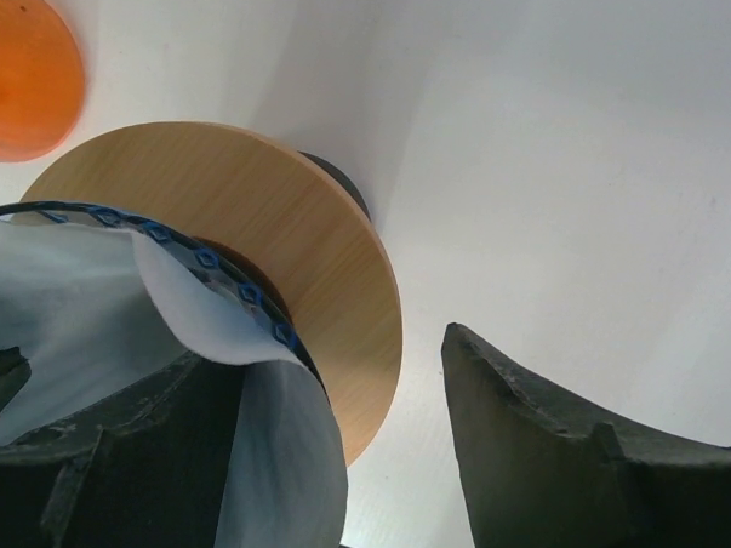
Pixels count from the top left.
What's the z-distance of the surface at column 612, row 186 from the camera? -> 10.6 in
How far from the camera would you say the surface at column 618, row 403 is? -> 11.9 in
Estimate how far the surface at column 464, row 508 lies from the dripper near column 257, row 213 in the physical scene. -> 10.5 in
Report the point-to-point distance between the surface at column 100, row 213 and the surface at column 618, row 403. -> 11.5 in
